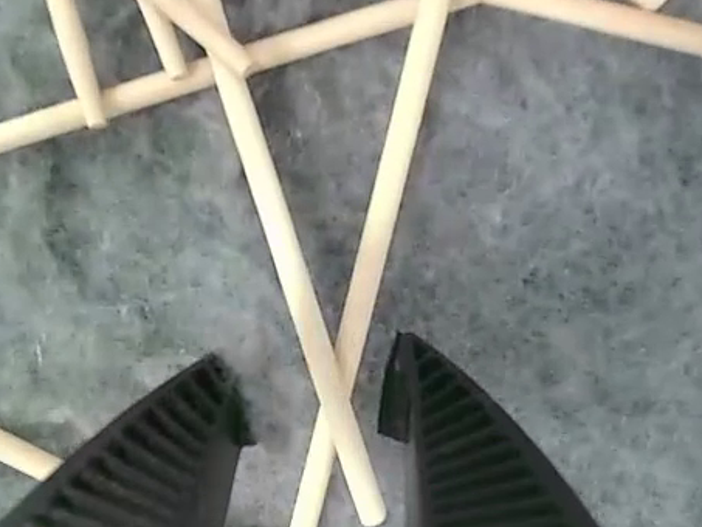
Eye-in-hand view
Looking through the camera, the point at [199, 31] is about 5.3 inches away.
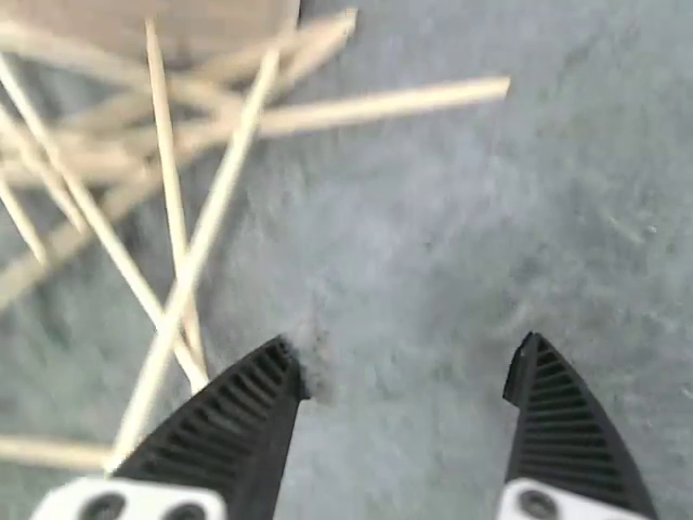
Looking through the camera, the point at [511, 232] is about 7.7 inches away.
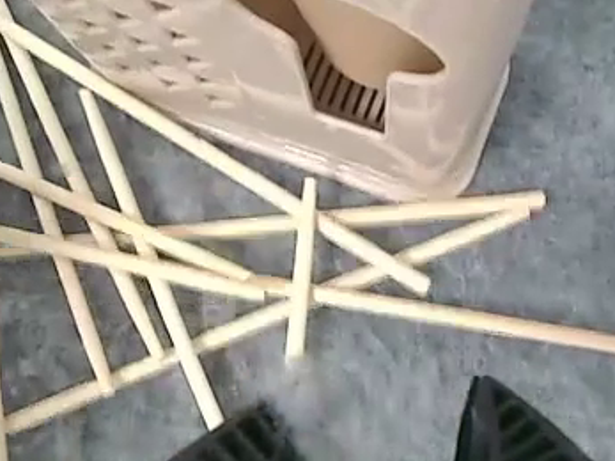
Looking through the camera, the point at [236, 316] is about 11.0 inches away.
